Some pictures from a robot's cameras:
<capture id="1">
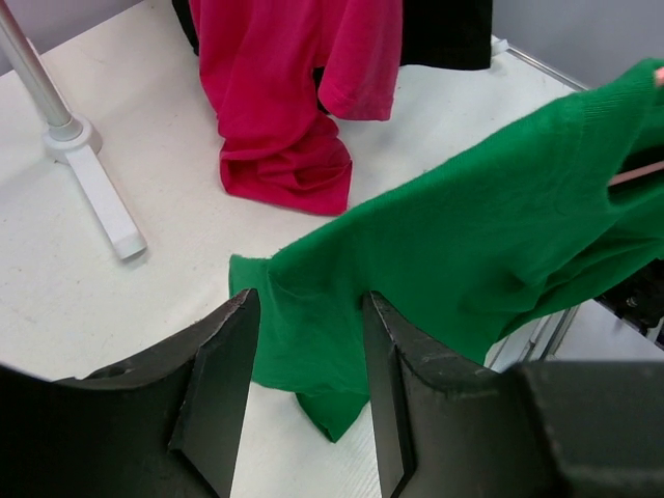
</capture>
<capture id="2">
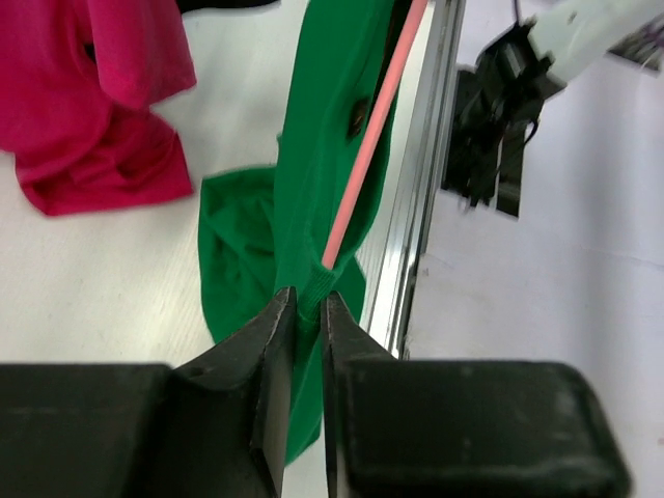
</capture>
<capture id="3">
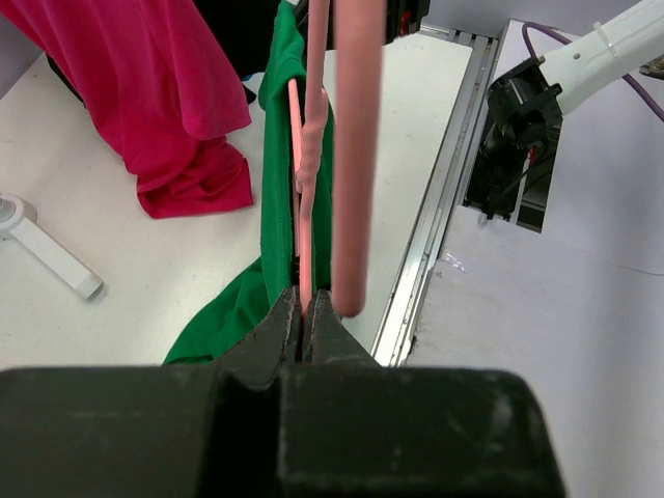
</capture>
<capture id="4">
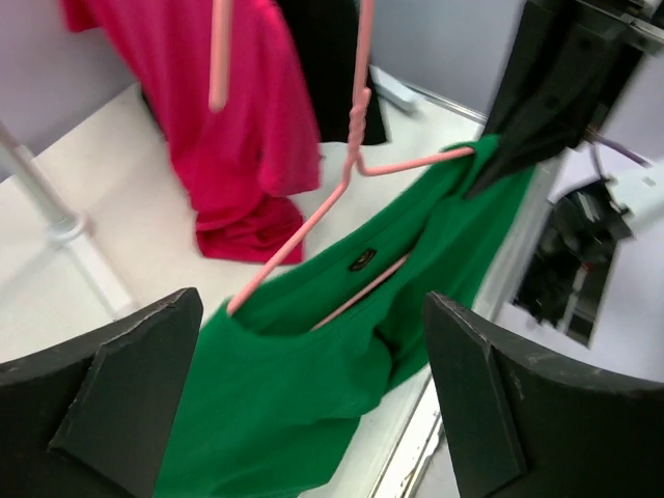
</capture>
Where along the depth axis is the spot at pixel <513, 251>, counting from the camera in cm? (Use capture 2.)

It's about 51.4 cm away.

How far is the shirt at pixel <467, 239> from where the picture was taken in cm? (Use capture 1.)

Depth: 15.1 cm.

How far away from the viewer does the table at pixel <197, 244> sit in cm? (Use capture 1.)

I'd say 45.4 cm.

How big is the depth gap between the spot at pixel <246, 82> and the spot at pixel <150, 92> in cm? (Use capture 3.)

About 18.3 cm.

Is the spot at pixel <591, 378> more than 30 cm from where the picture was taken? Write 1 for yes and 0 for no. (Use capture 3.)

1

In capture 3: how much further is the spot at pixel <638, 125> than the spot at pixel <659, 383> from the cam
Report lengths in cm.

Around 14.5 cm, I think.

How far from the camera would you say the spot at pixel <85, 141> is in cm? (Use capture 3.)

The depth is 63.0 cm.

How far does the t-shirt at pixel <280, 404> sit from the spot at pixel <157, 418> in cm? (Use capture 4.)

That's roughly 18.5 cm.

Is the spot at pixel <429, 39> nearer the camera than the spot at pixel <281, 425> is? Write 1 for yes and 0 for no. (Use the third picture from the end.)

0

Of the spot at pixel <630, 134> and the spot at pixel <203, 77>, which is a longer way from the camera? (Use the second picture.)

The spot at pixel <630, 134> lies farther out.

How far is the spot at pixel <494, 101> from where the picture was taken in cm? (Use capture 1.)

Somewhere near 59.3 cm.

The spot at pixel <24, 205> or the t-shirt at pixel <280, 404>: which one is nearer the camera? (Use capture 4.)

It's the t-shirt at pixel <280, 404>.

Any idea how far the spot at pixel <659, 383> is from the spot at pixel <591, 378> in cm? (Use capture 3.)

8.1 cm or so.

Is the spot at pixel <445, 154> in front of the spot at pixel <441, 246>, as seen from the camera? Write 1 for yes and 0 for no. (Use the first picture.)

0

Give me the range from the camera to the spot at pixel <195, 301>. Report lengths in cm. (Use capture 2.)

The camera is 41.3 cm from the spot at pixel <195, 301>.

